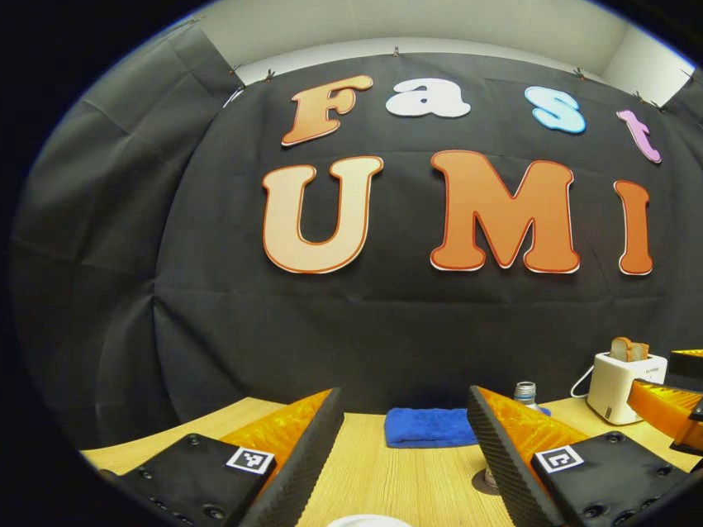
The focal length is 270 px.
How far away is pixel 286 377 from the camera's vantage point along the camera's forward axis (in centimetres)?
60.8

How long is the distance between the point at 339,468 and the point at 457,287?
0.479 meters

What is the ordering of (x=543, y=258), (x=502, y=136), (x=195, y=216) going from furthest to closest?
(x=195, y=216), (x=502, y=136), (x=543, y=258)

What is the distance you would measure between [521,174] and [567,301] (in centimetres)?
37.2

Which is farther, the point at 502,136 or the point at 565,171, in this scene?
the point at 502,136

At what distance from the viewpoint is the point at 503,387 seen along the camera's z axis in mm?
482

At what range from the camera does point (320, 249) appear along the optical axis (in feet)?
2.065

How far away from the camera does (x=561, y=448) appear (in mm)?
45

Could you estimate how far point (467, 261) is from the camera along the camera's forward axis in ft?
1.737

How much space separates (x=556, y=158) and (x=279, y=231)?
781 mm

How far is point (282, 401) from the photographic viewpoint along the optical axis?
1.988 ft

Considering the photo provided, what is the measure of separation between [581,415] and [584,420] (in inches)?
1.28

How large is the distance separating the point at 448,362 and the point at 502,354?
128mm

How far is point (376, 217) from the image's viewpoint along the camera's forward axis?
60.5 cm

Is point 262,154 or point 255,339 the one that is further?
point 262,154

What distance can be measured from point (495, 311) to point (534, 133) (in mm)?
589

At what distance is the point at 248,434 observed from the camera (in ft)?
0.276

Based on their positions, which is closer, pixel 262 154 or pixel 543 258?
pixel 543 258

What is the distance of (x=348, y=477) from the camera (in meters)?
0.291

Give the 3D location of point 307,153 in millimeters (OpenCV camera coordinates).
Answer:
(-135, -352, 685)

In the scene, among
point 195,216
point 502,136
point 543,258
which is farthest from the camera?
point 195,216

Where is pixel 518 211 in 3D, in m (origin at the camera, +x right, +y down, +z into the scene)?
(0.369, -0.142, 0.502)

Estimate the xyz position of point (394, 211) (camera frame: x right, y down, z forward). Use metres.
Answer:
(0.096, -0.137, 0.597)
